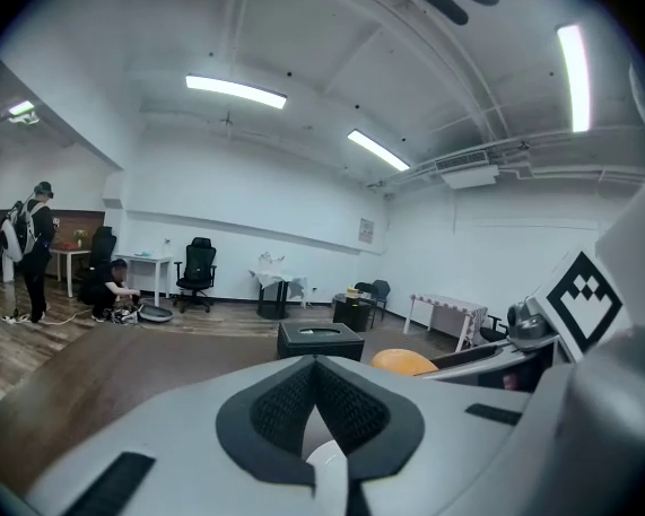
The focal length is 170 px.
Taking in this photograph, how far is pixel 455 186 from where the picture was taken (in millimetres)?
2966

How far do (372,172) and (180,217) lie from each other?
14.384ft

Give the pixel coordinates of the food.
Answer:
(402, 364)

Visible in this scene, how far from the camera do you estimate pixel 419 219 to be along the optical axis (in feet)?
13.03

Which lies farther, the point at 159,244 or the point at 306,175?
the point at 306,175

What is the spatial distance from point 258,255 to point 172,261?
5.605 ft

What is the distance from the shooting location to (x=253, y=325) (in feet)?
7.78

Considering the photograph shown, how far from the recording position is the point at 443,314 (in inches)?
126.18

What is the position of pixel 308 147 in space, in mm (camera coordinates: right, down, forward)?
(-263, -2349, 3283)

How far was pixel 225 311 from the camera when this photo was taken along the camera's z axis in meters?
2.67

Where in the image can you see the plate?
(327, 448)

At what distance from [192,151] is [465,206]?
566.7cm

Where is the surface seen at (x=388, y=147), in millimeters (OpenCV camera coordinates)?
(1386, -2336, 3175)

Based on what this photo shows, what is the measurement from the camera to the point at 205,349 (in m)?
0.43

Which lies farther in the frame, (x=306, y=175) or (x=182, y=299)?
(x=306, y=175)

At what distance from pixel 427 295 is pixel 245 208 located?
3952 millimetres

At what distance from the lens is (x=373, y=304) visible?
3204mm

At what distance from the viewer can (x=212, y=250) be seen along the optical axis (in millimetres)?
2827

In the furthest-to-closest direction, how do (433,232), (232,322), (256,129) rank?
(433,232) > (256,129) > (232,322)
